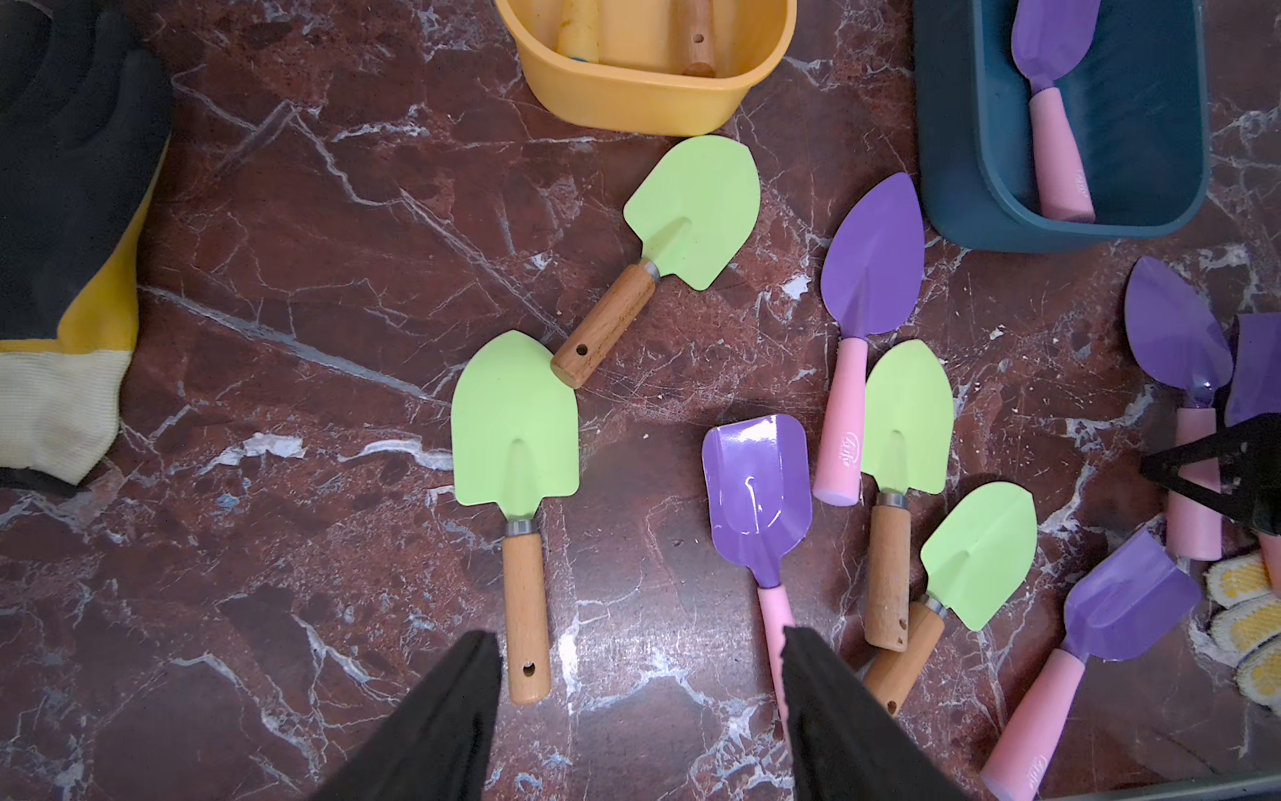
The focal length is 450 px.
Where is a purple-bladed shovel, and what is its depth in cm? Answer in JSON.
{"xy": [874, 268], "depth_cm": 31.3}
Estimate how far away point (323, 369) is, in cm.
26.3
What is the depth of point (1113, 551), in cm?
33.6
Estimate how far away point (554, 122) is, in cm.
29.1
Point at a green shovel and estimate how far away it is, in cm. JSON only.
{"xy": [514, 412], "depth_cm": 27.4}
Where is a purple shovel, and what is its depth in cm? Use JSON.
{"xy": [1136, 593], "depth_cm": 32.5}
